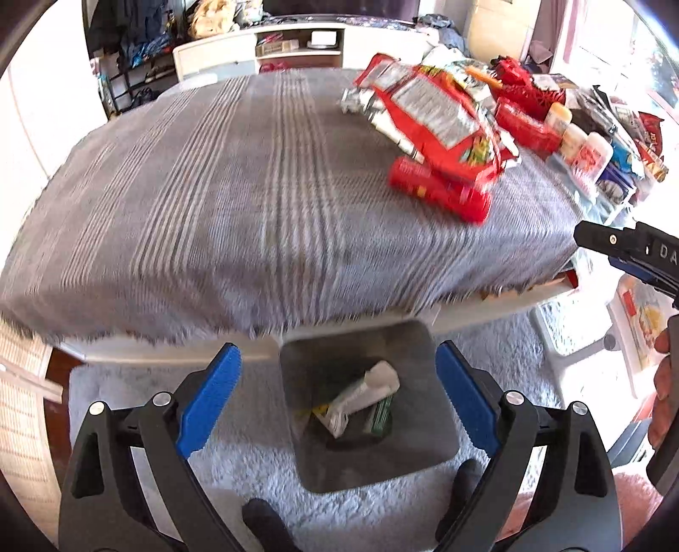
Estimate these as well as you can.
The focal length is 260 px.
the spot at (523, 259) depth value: 0.252 meters
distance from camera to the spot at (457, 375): 0.087 meters
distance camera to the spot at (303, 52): 1.110 meters
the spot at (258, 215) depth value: 0.197 meters
